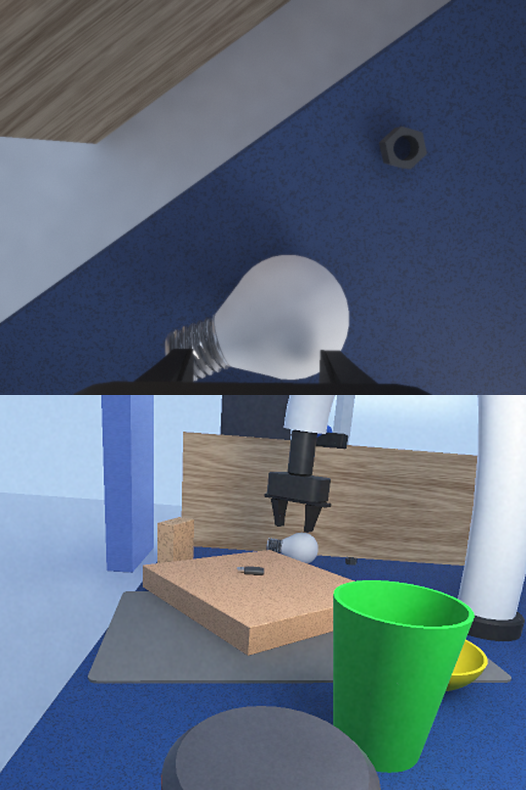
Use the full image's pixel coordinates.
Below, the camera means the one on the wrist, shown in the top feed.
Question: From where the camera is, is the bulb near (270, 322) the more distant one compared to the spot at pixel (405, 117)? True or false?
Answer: False

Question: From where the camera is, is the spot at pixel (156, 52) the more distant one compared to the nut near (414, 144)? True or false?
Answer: True

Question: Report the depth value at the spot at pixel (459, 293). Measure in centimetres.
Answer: 20.1 centimetres

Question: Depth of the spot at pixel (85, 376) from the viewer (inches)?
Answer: 8.1 inches

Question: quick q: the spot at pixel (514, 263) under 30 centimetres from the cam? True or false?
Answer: True

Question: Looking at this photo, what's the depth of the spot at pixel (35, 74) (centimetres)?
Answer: 42.7 centimetres

